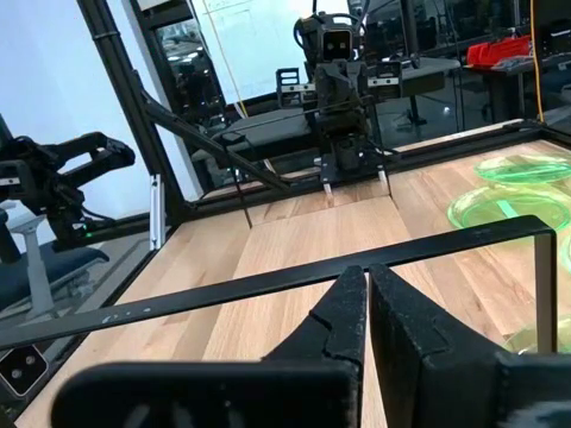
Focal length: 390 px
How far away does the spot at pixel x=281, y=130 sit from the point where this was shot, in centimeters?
115.9 cm

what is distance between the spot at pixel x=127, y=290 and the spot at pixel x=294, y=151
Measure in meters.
0.647 m

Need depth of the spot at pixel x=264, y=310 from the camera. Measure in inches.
14.0 in

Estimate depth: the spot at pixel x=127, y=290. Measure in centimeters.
59.0 cm

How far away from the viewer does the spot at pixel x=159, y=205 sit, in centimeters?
77.7 cm

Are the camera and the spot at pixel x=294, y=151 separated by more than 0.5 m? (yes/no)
yes

